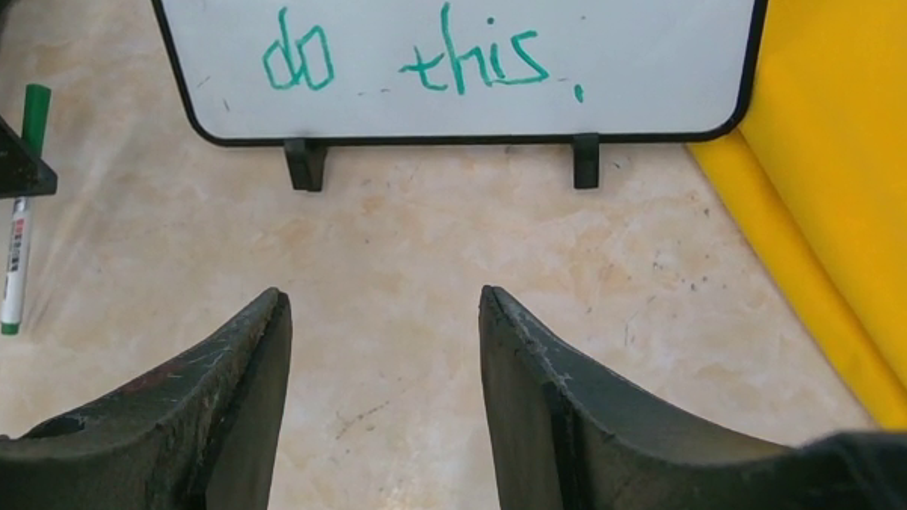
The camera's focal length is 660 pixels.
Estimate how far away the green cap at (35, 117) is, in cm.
36.6
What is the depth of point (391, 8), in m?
0.321
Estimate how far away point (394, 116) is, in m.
0.353
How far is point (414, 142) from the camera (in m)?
0.361
